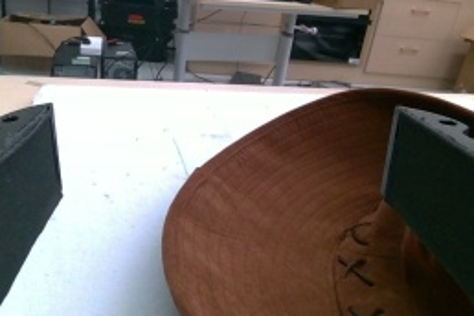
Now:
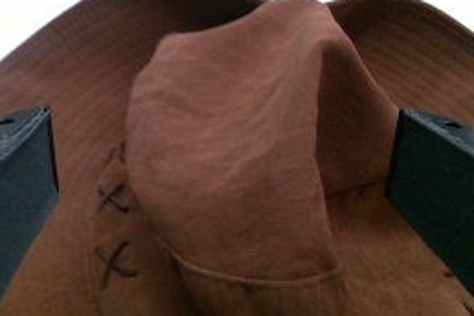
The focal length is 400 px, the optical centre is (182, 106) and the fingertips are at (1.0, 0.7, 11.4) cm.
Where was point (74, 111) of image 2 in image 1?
[303, 188]
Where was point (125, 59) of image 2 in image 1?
[348, 156]
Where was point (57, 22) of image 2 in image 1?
[297, 113]
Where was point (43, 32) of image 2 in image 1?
[284, 117]
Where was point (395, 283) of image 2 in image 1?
out of view
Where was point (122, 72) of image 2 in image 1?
[344, 166]
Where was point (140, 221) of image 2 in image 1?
[389, 296]
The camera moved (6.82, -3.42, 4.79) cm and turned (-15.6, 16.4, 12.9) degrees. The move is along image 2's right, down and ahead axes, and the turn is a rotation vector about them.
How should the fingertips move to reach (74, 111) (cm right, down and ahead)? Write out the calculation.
Match in image 1: (303, 188)
Lens distortion: small
With the camera's turn undone = (303, 188) rotated by (15.6, -16.4, -12.9) degrees = (187, 62)
Parallax in x = 187 - 74 = 113 px
Pixels from centre = 187 - 182 = 5 px
Depth = (focal length * move right - pixels from centre * move ahead) / parallax = (400 * 6.82 - 5 * 4.79) / 113 = (2728 - 23.95) / 113 = 2704.05 / 113 = 23.9 cm
Right of the camera = (x - centre x) * depth / focal length = (74 - 182) * 23.9 / 400 = -6.5 cm
Down from the camera = (y - centre y) * depth / focal length = (111 - 106) * 23.9 / 400 = 0.3 cm
From the fingertips = (right, down, depth) - fingertips = (-6.5, 0.3, 23.9) - (1.0, 0.7, 11.4) = (-7.5, -0.4, 12.5) cm
If I closed now, would that point be between the fingertips? no
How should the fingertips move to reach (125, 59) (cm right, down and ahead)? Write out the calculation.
Match in image 1: (348, 156)
Lens distortion: small
With the camera's turn undone = (348, 156) rotated by (15.6, -16.4, -12.9) degrees = (221, 23)
Parallax in x = 221 - 125 = 96 px
Pixels from centre = 221 - 182 = 39 px
Depth = (focal length * move right - pixels from centre * move ahead) / parallax = (400 * 6.82 - 39 * 4.79) / 96 = (2728 - 186.81) / 96 = 2541.19 / 96 = 26.5 cm
Right of the camera = (x - centre x) * depth / focal length = (125 - 182) * 26.5 / 400 = -3.8 cm
Down from the camera = (y - centre y) * depth / focal length = (59 - 106) * 26.5 / 400 = -3.1 cm
From the fingertips = (right, down, depth) - fingertips = (-3.8, -3.1, 26.5) - (1.0, 0.7, 11.4) = (-4.8, -3.8, 15.1) cm
If I closed now, would that point be between the fingertips? no
